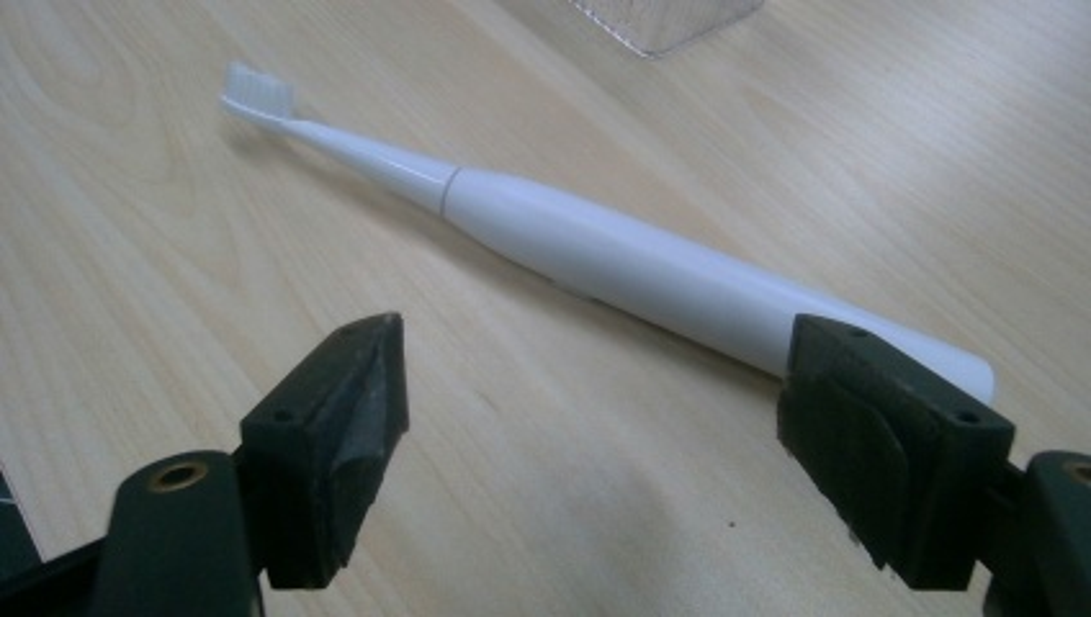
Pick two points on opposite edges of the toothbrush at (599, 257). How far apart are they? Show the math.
Real size ~ 2.3 cm
Edges: (585, 294), (617, 215)
Size in pixels = sqrt((617 - 585)**2 + (294 - 215)**2) = 85 px
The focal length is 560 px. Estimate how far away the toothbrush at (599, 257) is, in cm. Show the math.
Depth = focal length * real size / size in pixels = 560 * 2.3 / 85 = 15.2 cm
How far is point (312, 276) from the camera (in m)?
0.16
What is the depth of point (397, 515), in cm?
13.1
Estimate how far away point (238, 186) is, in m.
0.17
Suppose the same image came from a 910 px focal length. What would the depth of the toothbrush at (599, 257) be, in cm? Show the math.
Depth = focal length * real size / size in pixels = 910 * 2.3 / 85 = 24.6 cm
